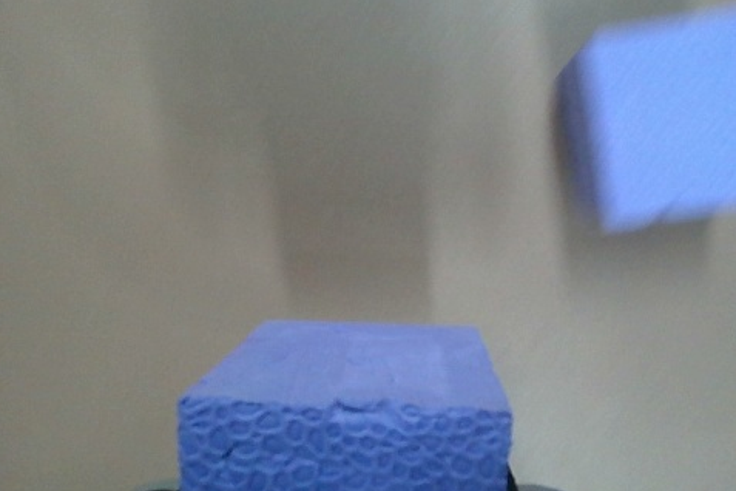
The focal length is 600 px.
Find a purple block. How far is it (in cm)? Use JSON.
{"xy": [344, 446], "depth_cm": 10.3}
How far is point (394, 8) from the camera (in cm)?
25.0
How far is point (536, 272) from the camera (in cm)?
25.6
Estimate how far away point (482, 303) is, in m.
0.26
